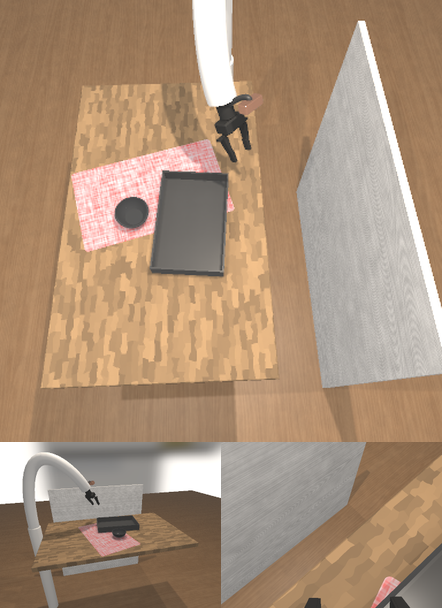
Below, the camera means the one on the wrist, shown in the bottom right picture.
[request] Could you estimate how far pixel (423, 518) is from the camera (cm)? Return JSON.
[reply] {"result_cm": 34.8}
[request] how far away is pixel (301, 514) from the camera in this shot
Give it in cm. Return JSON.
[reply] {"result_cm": 91.6}
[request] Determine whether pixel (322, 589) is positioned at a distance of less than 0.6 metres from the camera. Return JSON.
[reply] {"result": true}
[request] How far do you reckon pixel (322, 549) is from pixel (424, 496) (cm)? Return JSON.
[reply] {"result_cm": 86.5}
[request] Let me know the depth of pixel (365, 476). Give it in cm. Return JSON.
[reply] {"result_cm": 142.4}
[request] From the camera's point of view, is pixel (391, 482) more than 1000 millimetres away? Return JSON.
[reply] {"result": true}
